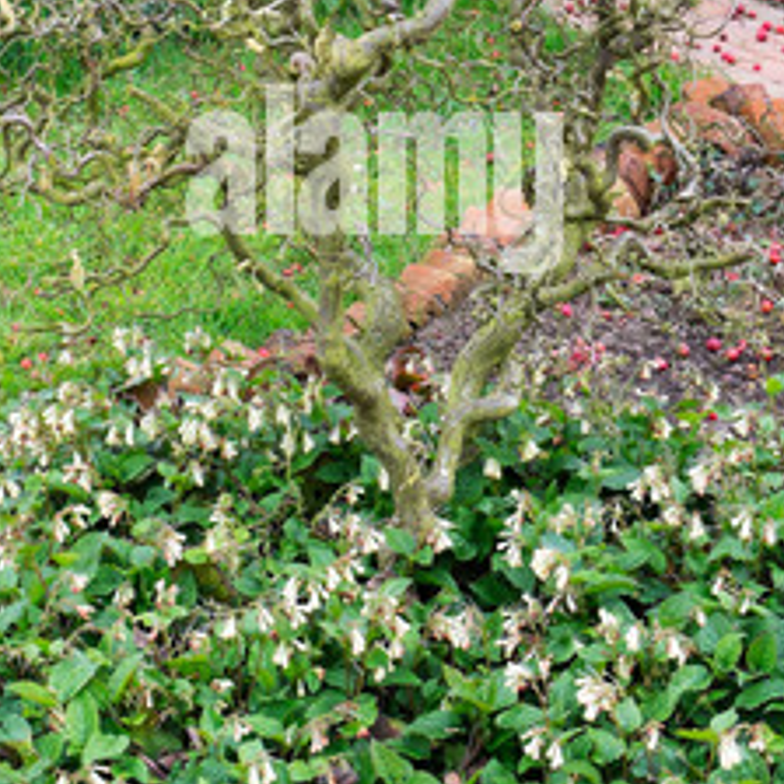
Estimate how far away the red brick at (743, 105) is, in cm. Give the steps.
Edges: (717, 94), (765, 111)
Actual size ≈ 13.1 cm
Size in the image = √((765 − 717)² + (111 − 94)²) = 51 px
Focal length ≈ 1680 px
Depth = focal length × actual size ÷ size in the image = 1680 × 13.1 ÷ 51 = 431.5 cm
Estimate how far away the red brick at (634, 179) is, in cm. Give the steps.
Edges: (634, 142), (635, 218)
Actual size ≈ 17.5 cm
Size in the image = √((635 − 634)² + (218 − 142)²) = 76 px
Depth = focal length × actual size ÷ size in the image = 1680 × 17.5 ÷ 76 = 386.8 cm
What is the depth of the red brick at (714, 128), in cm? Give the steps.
Edges: (683, 106), (745, 141)
Actual size ≈ 17.1 cm
Size in the image = √((745 − 683)² + (141 − 106)²) = 71 px
Depth = focal length × actual size ÷ size in the image = 1680 × 17.1 ÷ 71 = 404.6 cm
